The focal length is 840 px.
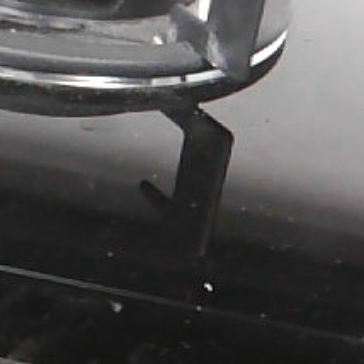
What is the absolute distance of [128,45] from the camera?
269 mm

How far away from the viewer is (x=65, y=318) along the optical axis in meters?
0.179

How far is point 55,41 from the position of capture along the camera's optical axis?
0.262 meters

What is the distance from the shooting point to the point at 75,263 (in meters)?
0.196

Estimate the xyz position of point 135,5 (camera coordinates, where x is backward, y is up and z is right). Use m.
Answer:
(-0.287, 0.058, -0.015)

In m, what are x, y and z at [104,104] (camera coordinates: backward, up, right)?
(-0.257, 0.023, -0.022)

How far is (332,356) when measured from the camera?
0.592ft

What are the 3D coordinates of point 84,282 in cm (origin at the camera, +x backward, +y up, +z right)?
(-19.0, -2.2, -2.1)

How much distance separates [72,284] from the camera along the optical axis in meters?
0.189

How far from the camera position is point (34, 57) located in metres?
0.254

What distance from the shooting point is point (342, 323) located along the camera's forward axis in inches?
7.49

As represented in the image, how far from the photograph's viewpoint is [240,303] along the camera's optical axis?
0.628ft
